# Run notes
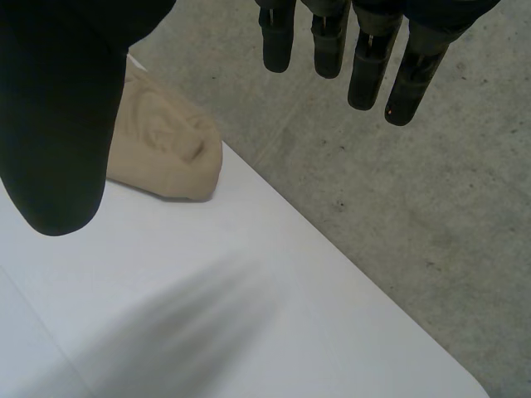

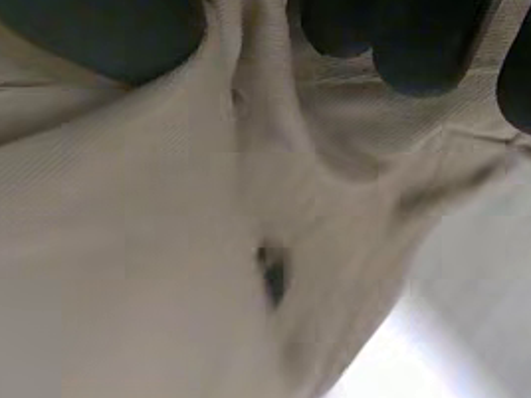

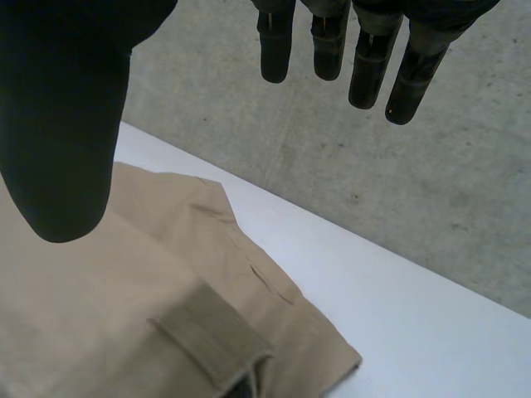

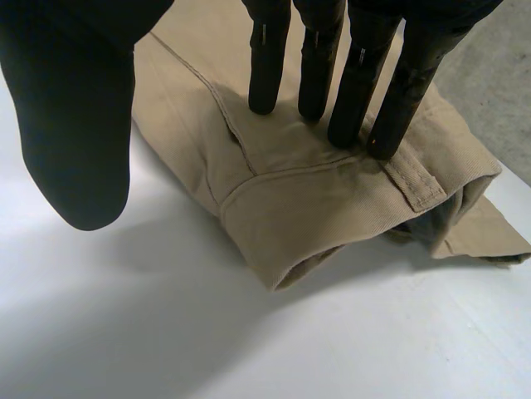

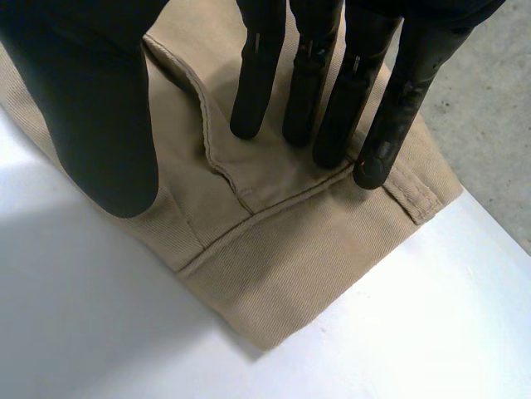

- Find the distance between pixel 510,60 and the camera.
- ~548 mm.
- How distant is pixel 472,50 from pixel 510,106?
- ~119 mm.
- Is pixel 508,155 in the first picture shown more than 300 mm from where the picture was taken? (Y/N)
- Y.
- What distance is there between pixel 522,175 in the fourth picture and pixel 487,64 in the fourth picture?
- ~223 mm.
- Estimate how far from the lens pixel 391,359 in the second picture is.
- ~623 mm.
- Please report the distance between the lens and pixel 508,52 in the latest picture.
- ~547 mm.
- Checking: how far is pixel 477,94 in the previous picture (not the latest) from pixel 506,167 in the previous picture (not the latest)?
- ~153 mm.
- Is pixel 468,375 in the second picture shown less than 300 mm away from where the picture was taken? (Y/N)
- N.
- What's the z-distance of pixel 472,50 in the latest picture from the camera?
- ~574 mm.
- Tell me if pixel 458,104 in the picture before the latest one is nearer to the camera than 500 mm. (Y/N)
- N.
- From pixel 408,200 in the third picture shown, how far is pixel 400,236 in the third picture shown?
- ~78 mm.
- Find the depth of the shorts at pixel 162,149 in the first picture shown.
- ~482 mm.
